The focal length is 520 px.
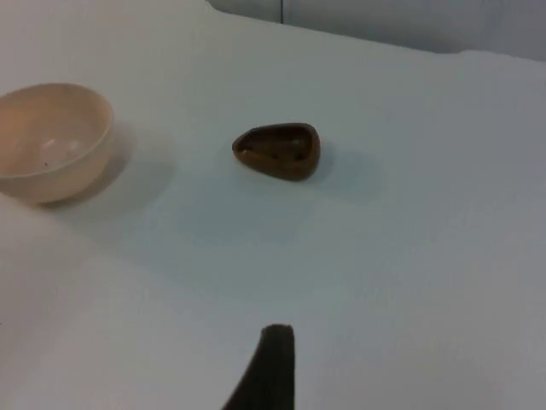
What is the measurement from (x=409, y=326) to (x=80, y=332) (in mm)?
273

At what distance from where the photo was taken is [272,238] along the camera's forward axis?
49.9 centimetres

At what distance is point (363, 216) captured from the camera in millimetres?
515

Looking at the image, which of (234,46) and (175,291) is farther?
(234,46)

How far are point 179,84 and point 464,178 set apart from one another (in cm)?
37.0

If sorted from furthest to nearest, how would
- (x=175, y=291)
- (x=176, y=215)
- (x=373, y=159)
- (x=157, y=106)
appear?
(x=157, y=106), (x=373, y=159), (x=176, y=215), (x=175, y=291)

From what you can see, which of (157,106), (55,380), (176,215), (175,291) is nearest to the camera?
(55,380)

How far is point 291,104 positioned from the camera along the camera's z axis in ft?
2.11

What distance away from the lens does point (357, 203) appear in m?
0.53

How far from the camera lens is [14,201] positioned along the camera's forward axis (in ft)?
1.78

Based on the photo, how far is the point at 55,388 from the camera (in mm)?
405

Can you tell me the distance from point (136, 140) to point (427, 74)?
0.38m

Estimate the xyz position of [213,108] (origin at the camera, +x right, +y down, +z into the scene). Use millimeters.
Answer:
(-72, -137, 640)

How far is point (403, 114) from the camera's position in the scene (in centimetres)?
62.5

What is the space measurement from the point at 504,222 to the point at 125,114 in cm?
44.3

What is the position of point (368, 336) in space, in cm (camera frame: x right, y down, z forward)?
(7.9, 9.6, 42.6)

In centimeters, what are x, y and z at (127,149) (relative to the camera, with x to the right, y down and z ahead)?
(-16.4, -7.9, 59.2)

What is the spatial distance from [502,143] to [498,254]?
0.16 meters

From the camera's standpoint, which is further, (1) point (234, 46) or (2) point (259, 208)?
(1) point (234, 46)

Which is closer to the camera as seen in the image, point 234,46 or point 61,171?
point 61,171

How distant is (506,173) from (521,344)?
204mm

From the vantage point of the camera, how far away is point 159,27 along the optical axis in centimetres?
77.7

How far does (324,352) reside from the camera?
418 millimetres
